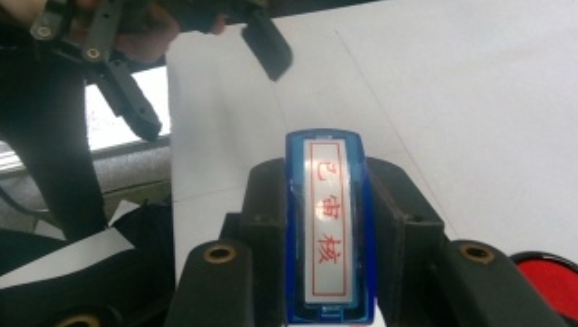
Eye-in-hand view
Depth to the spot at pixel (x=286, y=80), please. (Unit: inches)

roughly 16.1 in

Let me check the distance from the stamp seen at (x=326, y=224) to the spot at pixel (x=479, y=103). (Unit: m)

roughly 0.337 m

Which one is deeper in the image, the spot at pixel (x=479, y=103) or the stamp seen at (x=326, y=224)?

the spot at pixel (x=479, y=103)

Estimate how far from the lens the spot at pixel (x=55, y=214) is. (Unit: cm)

roughly 49.3 cm

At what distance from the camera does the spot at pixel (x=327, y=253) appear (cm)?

roughly 8.0 cm

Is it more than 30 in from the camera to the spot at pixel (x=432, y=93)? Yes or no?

no

